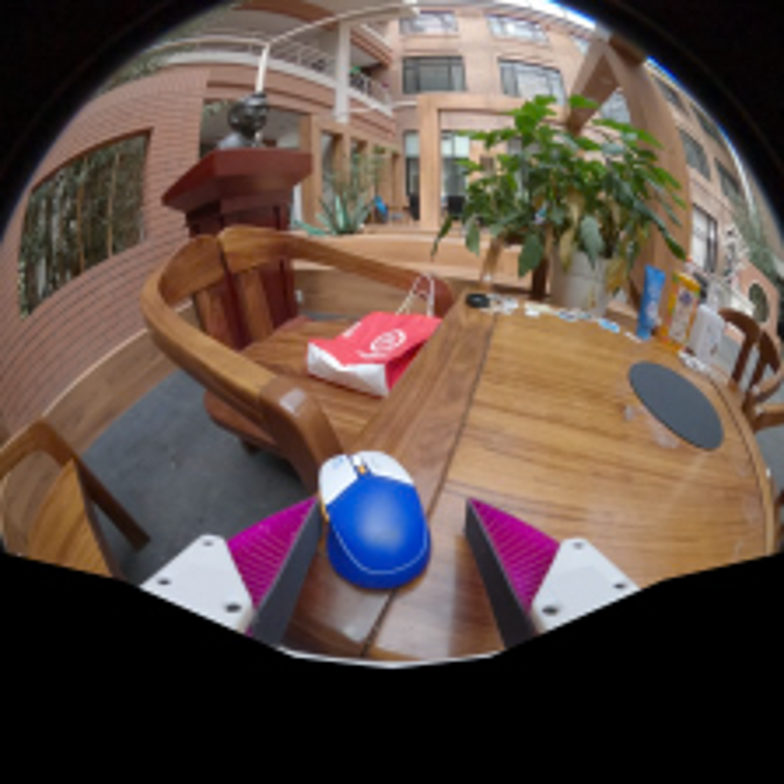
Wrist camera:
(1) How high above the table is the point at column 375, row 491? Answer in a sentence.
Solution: The point at column 375, row 491 is 4.3 centimeters above the table.
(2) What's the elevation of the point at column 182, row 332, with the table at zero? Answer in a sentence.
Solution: Relative to the table, the height of the point at column 182, row 332 is 3.4 centimeters.
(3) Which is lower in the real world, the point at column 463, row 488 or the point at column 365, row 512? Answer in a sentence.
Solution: Of the point at column 463, row 488 and the point at column 365, row 512, the point at column 463, row 488 is lower.
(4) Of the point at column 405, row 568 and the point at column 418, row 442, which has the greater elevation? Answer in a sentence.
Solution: The one that's higher is the point at column 405, row 568.
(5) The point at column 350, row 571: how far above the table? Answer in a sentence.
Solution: Measured up from the table, the point at column 350, row 571 is at 2.1 centimeters.
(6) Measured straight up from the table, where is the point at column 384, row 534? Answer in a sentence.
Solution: Relative to the table, the height of the point at column 384, row 534 is 3.7 centimeters.
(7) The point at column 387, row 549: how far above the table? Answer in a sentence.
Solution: Relative to the table, the height of the point at column 387, row 549 is 3.3 centimeters.
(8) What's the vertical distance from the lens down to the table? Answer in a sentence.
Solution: The lens's height over the table is 19.0 centimeters.
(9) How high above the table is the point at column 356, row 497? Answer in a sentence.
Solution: The point at column 356, row 497 is 4.2 centimeters above the table.
